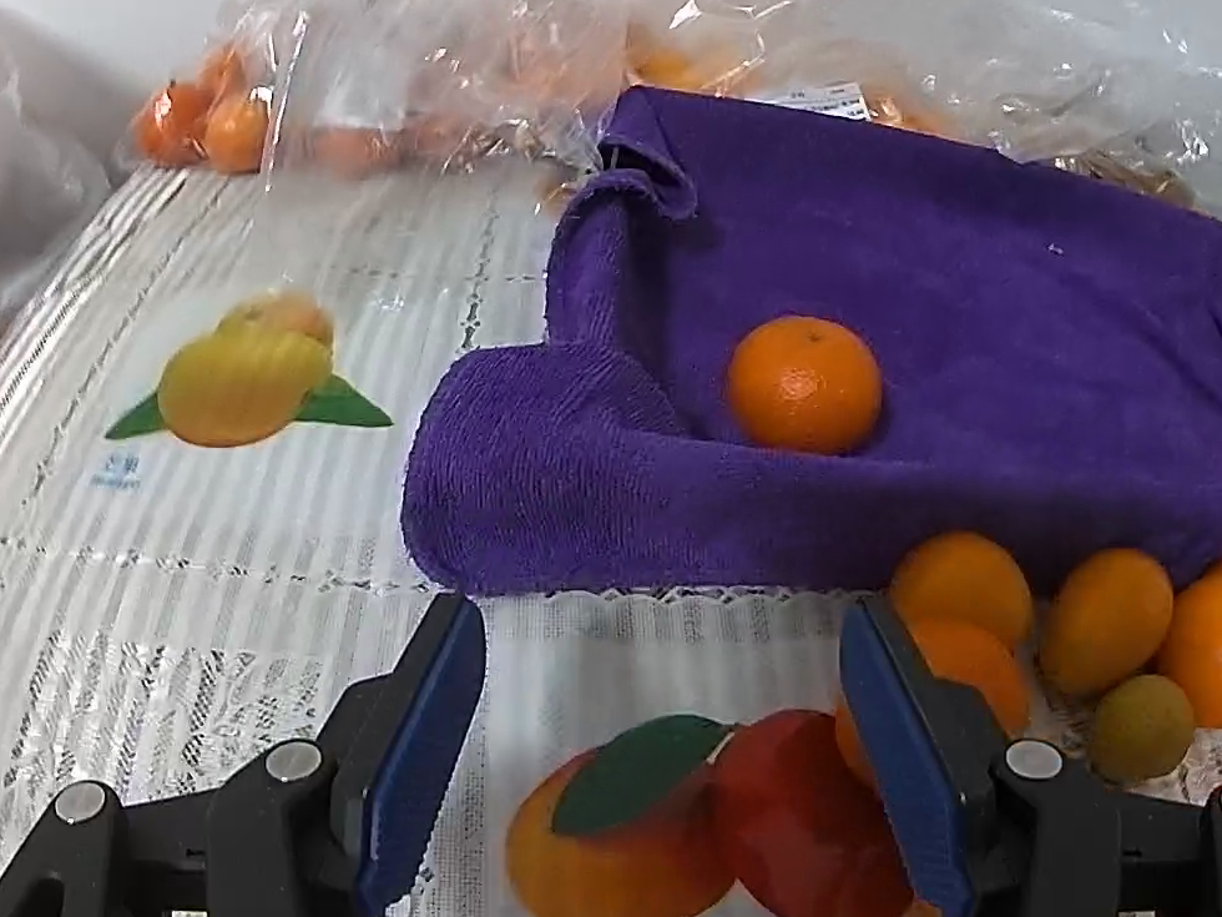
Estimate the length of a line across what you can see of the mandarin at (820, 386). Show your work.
Physical size ~ 4.1 cm
Edges: (727, 376), (882, 393)
Size in pixels = sqrt((882 - 727)**2 + (393 - 376)**2) = 156 px
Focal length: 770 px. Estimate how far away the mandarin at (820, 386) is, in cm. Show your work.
Distance from the camera = focal length * physical size / size in pixels = 770 * 4.1 / 156 = 20.2 cm
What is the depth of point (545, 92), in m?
0.277
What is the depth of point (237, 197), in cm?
27.1
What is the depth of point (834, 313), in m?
0.257
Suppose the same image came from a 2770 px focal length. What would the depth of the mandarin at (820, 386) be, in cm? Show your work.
Distance from the camera = focal length * physical size / size in pixels = 2770 * 4.1 / 156 = 72.8 cm
